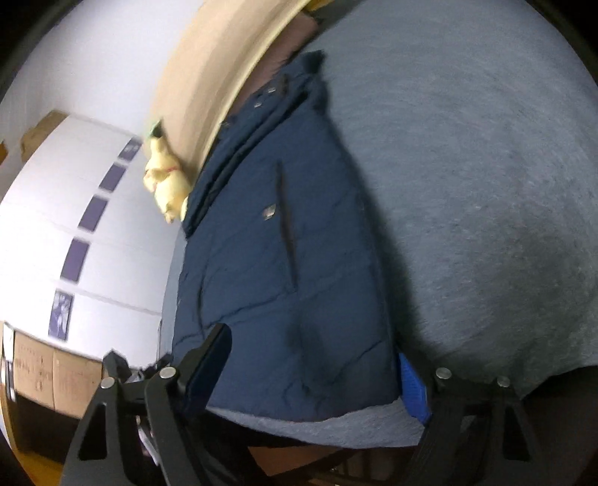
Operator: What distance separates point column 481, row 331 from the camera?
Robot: 0.083 m
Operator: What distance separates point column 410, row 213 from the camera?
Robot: 0.131 m
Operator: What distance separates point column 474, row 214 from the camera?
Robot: 0.098 m
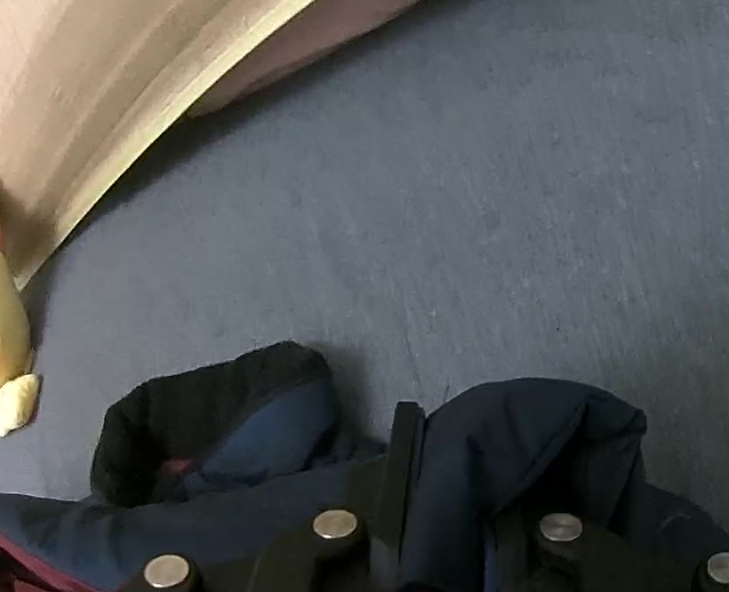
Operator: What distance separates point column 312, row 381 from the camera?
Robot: 0.245 m
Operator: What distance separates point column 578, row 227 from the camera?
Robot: 0.241 m
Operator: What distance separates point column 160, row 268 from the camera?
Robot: 0.446 m
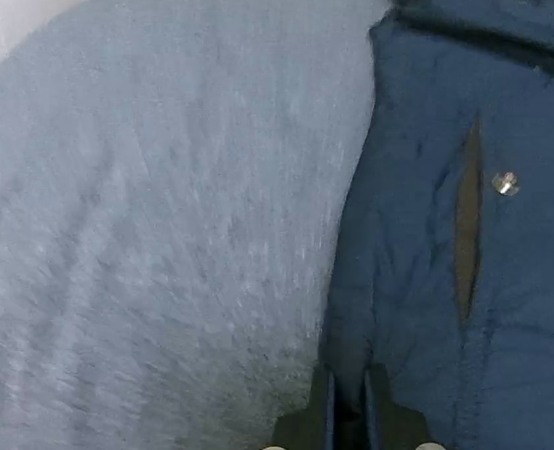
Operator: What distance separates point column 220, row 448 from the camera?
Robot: 0.107 m
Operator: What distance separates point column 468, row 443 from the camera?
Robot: 0.101 m
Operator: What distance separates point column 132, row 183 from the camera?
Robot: 0.185 m
